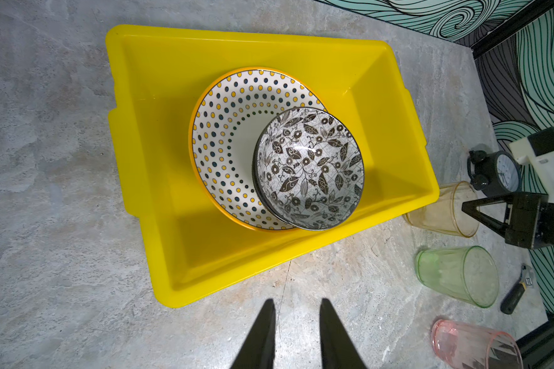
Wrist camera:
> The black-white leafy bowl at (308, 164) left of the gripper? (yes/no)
No.
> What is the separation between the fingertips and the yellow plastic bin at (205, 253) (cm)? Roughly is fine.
Approximately 21 cm.
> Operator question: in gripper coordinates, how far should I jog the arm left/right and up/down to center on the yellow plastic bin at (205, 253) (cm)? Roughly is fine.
11 cm left, 10 cm down.
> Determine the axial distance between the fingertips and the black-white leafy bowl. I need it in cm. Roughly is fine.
Approximately 18 cm.
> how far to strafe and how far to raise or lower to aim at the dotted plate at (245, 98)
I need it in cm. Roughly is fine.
7 cm left, 6 cm up.
